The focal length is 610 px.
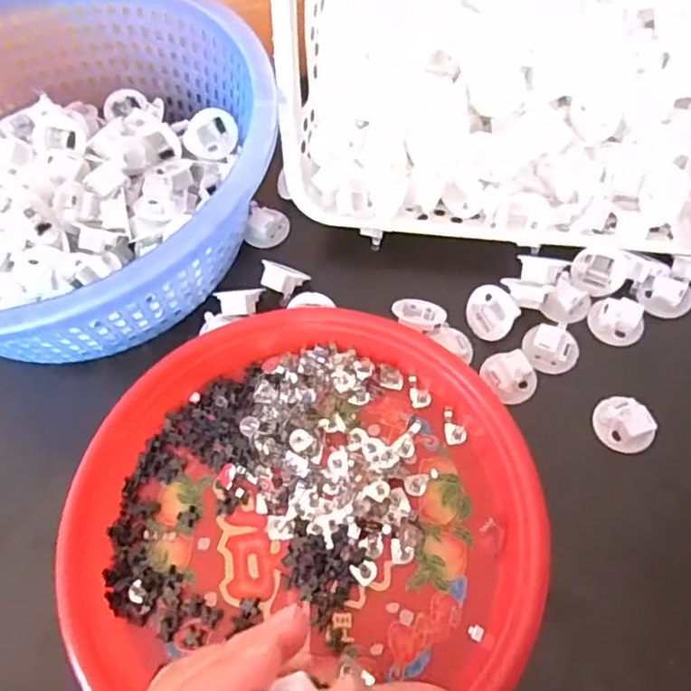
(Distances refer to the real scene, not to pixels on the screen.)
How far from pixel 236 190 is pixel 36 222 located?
14.6 centimetres

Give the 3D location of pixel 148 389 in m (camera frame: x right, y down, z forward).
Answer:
(-0.114, 0.025, 0.356)

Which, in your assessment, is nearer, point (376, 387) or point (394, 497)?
point (394, 497)

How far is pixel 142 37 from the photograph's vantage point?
1.427 ft

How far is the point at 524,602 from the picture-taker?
28.7cm

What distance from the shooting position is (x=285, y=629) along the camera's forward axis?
183 millimetres

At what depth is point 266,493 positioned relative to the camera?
1.114 feet

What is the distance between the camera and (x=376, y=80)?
1.290 feet

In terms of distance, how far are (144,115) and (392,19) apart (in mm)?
189

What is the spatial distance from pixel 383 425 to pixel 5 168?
304mm

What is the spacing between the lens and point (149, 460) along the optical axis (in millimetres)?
353

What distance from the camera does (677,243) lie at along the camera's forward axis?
37.9cm

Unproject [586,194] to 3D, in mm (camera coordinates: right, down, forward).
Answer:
(150, -94, 382)

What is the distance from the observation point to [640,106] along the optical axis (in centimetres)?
36.7

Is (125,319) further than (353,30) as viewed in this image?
No

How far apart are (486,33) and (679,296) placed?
200 mm

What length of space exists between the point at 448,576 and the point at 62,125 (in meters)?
0.38

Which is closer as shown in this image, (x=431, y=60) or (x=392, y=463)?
(x=392, y=463)

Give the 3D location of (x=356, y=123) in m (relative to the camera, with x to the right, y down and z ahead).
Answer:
(0.007, -0.143, 0.395)

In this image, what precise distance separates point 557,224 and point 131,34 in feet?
1.06

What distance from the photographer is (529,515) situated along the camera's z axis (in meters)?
0.30
